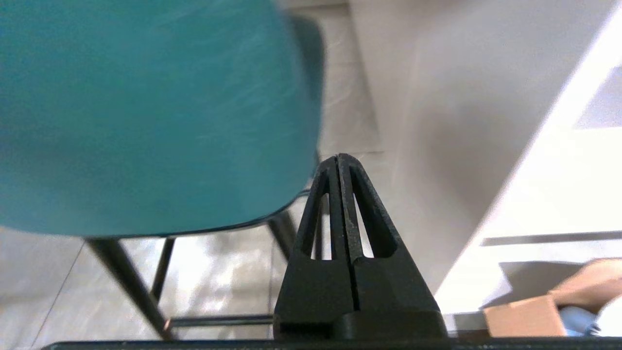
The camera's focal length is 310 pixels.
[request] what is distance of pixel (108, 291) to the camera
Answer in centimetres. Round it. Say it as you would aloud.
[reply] Eighty-nine centimetres.
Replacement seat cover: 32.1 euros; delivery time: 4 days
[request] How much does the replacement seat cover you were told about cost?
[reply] The replacement seat cover costs 32.1 euros.
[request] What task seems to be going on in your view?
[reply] Unclear; no task is evident
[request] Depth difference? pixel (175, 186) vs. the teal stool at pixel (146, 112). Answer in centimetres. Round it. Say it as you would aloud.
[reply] Seven centimetres.
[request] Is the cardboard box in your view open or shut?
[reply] The cardboard box is open.
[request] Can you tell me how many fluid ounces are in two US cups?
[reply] 16 fluid ounces
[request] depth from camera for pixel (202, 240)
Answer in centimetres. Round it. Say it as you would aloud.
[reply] Ninety-seven centimetres.
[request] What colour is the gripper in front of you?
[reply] Black
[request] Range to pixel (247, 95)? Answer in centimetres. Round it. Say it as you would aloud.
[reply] Twenty centimetres.
